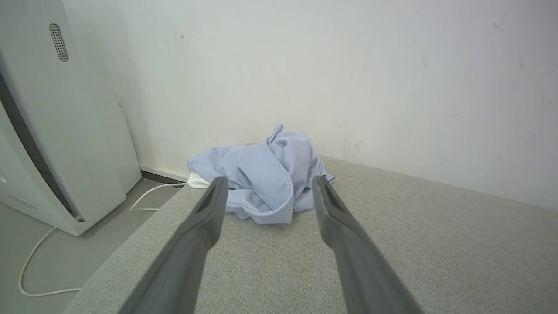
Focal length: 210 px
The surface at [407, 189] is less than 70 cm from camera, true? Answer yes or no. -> yes
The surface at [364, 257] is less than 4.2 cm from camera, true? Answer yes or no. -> no
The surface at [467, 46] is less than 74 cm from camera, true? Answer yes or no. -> yes
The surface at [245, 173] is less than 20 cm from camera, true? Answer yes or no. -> no
